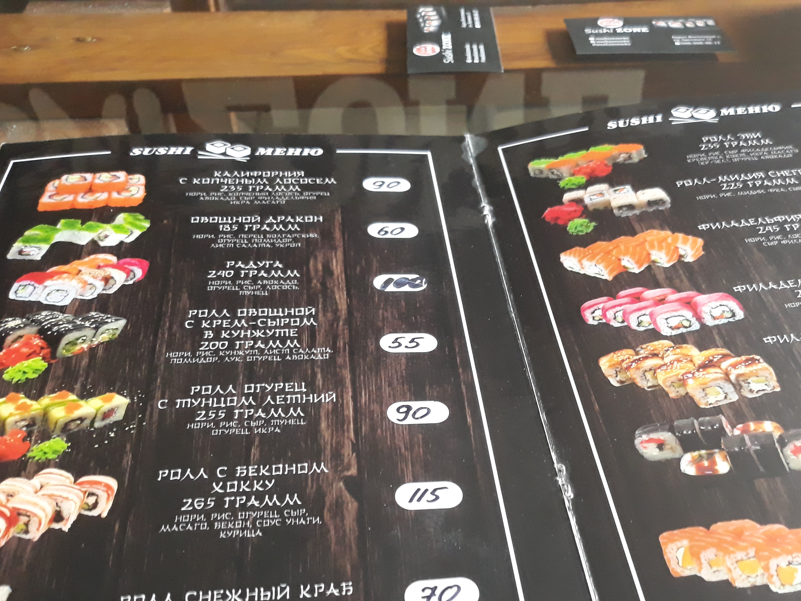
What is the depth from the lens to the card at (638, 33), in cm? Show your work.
Edge pixels: (570, 35), (725, 35)
Actual size across the view ≈ 8.8 cm
Size in pixels = 725 - 570 = 155 px
Focal length ≈ 850 px
Distance from the camera = focal length * actual size / size in pixels = 850 * 8.8 / 155 = 48.3 cm
